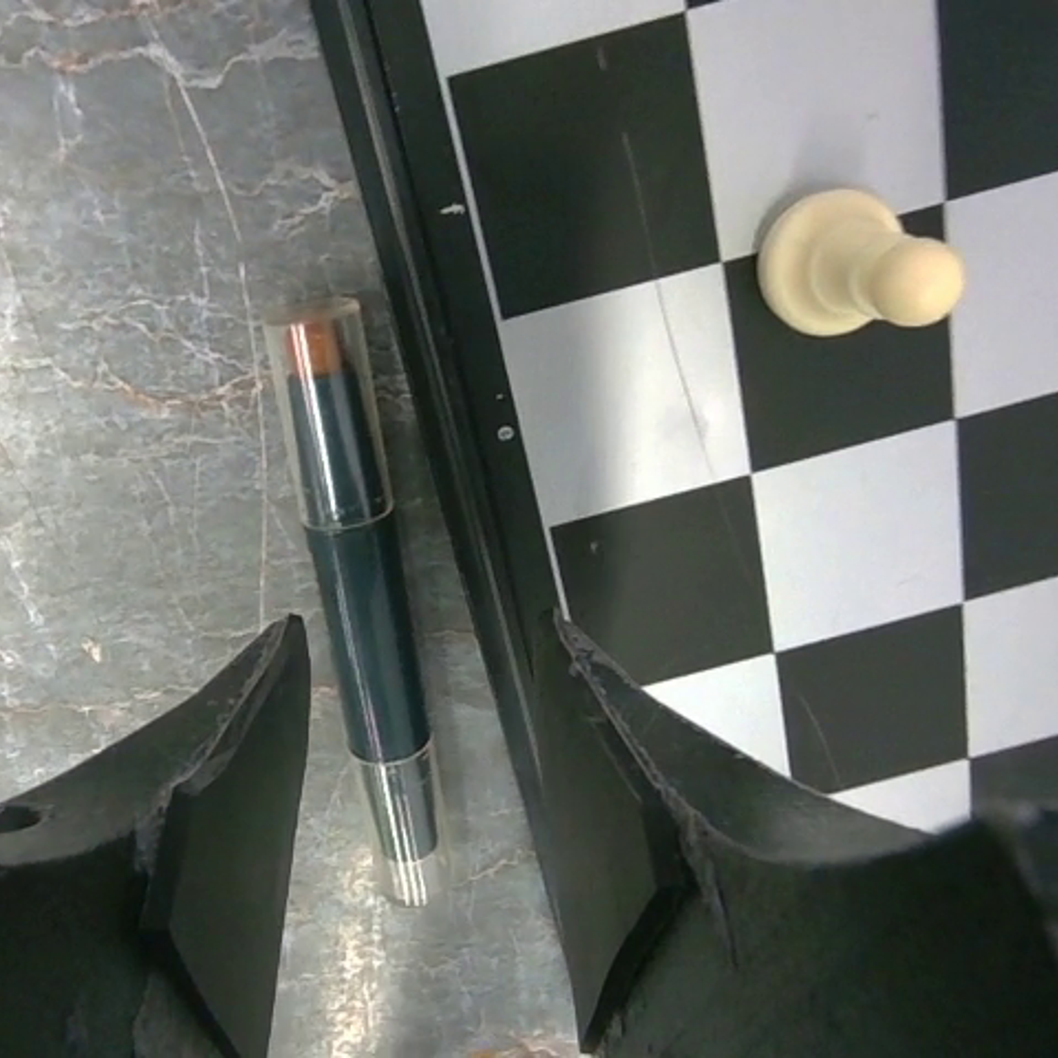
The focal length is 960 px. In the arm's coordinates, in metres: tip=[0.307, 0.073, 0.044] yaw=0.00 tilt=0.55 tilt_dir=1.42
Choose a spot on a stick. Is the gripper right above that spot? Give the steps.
Stick: pixel (360, 578)
Where the gripper would land: (410, 581)
Error right in the image ~ -0.009 m
Error up in the image ~ 0.002 m
Image right, in the arm's axes = (cos(yaw), sin(yaw)) = (cos(0.00), sin(0.00)) = (1.000, 0.000)
Image up, in the arm's axes = (-sin(yaw), cos(yaw)) = (0.000, 1.000)
Move = error right * image right + error up * image up = -0.009 * (1.000, 0.000) + 0.002 * (0.000, 1.000) = (-0.009, 0.002) m
Target = tip + move = (0.307, 0.073) + (-0.009, 0.002) = (0.298, 0.075) m
Distance to move = sqrt((-0.009)**2 + 0.002**2) = 0.009 m
Lined up (within 0.02 m)? 0.009 < 0.02, so yes
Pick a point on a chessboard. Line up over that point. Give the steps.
Chessboard: pixel (1045, 463)
Where the gripper would land: (410, 581)
Error right in the image ~ 0.110 m
Error up in the image ~ 0.022 m
Image right, in the arm's axes = (cos(yaw), sin(yaw)) = (cos(0.00), sin(0.00)) = (1.000, 0.000)
Image up, in the arm's axes = (-sin(yaw), cos(yaw)) = (0.000, 1.000)
Move = error right * image right + error up * image up = 0.110 * (1.000, 0.000) + 0.022 * (0.000, 1.000) = (0.110, 0.022) m
Target = tip + move = (0.307, 0.073) + (0.110, 0.022) = (0.417, 0.095) m
Distance to move = sqrt(0.110**2 + 0.022**2) = 0.112 m
Lined up before the move (within 0.02 m)? 0.112 >= 0.02, so no
